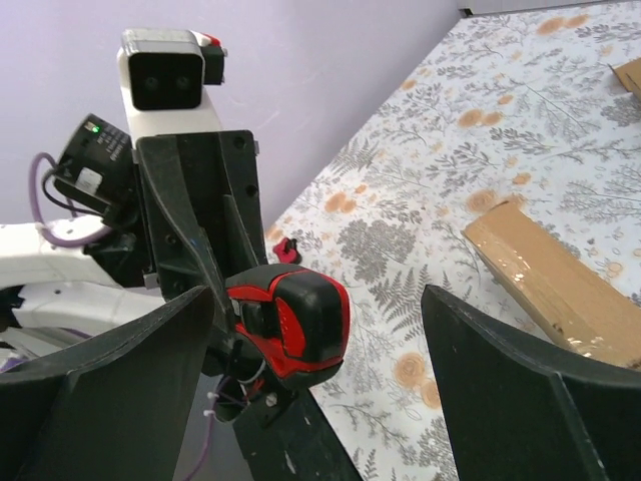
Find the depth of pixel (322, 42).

75.9 centimeters.

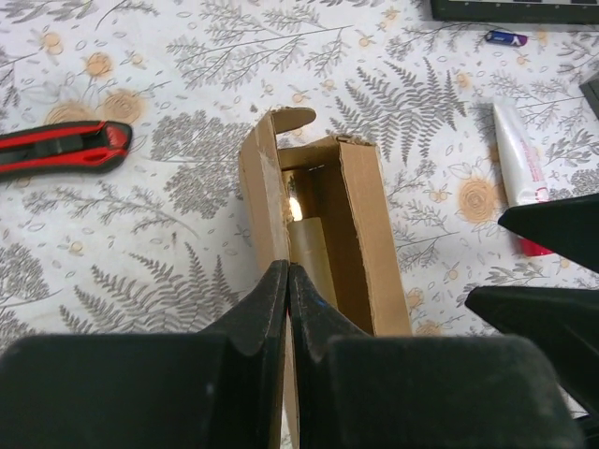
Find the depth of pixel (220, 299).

30.1 centimeters.

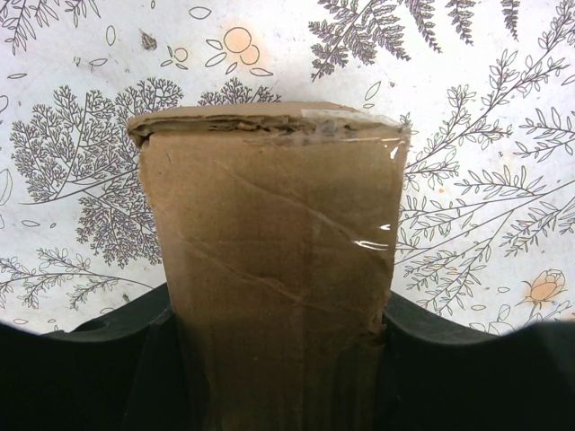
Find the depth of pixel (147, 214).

17.1 centimeters.

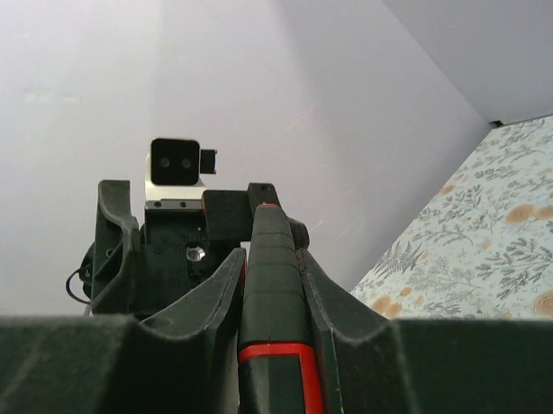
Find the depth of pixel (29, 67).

62.5 centimeters.

